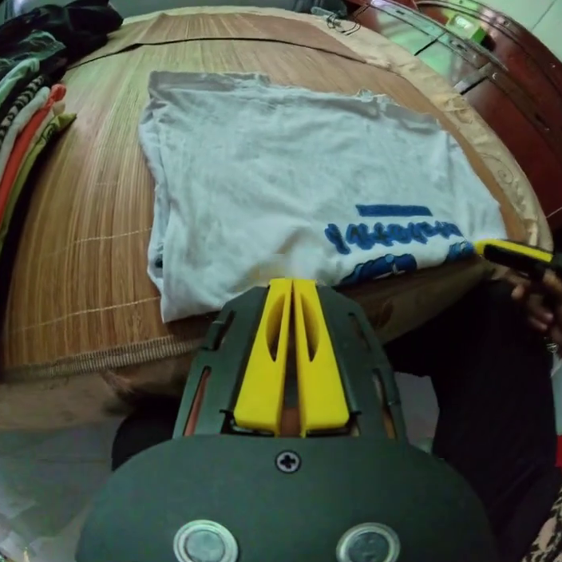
How much extra distance from the camera does the spot at (481, 257) have compared with the spot at (220, 206)? (Unit: cm) 9.8 cm
How much extra distance from the camera does the spot at (272, 175) have compared with the spot at (186, 318)? (Unit: cm) 8.1 cm
Between the spot at (186, 318) and the spot at (304, 200), what's the distance? (Unit: cm) 20.0 cm
I need to know if the spot at (304, 200) is closer than 50 cm to the camera. yes
How far away from the viewer does the spot at (247, 208) sit? (Unit: cm) 25.6 cm
In this photo, does the spot at (351, 259) lie less than 20 cm from the point the shot was taken from? no
